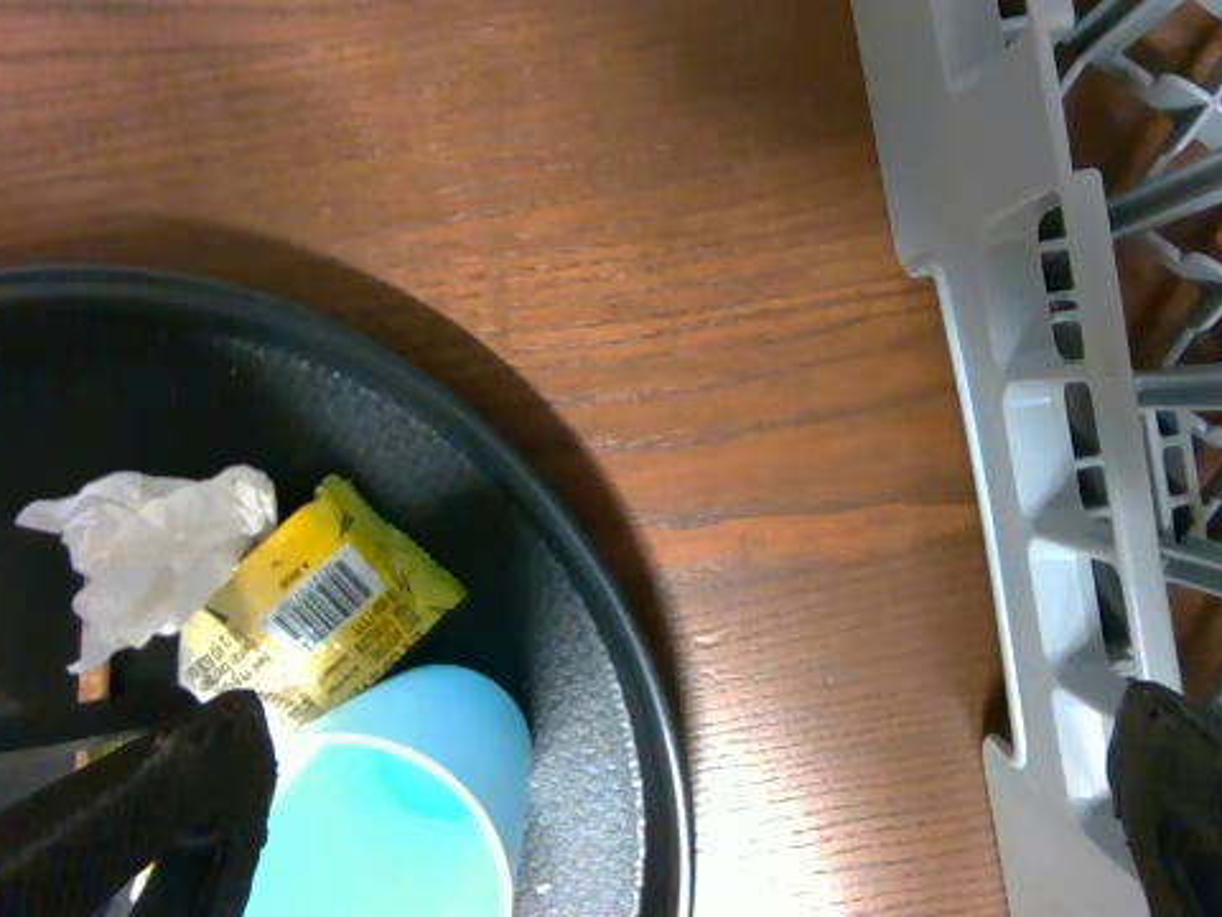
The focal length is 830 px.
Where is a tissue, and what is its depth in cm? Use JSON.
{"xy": [156, 533], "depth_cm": 22.7}
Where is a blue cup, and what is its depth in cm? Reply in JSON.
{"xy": [400, 801], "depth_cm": 26.3}
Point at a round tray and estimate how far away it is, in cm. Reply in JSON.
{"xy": [72, 373], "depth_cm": 26.0}
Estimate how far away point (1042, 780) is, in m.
0.229
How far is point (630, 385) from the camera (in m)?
0.267
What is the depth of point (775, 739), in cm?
27.4
